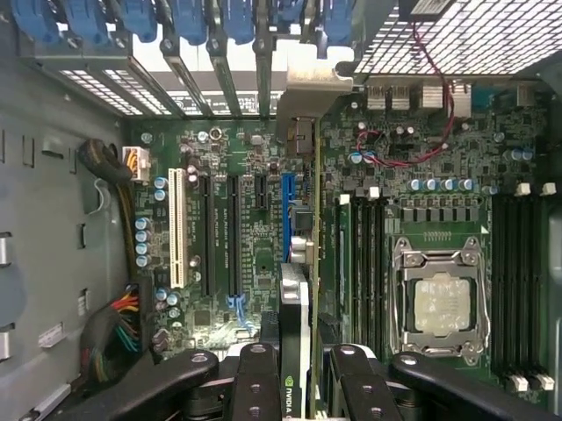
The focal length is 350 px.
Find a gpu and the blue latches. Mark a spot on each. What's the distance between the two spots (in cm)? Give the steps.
Gpu: pixel (296, 307), depth ≈ 12.8 cm
Blue latches: pixel (189, 22), depth ≈ 13.6 cm
Gap in the image plane ≈ 11.9 cm
Depth gap = 13.6 - 12.8 = 0.8 cm
Distance = √(gap in the image plane² + depth gap²) = √(11.9² + 0.8²) = 11.9 cm
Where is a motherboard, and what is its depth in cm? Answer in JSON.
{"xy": [219, 157], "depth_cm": 26.0}
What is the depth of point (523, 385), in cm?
25.4
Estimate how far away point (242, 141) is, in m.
0.260
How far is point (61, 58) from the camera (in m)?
0.149
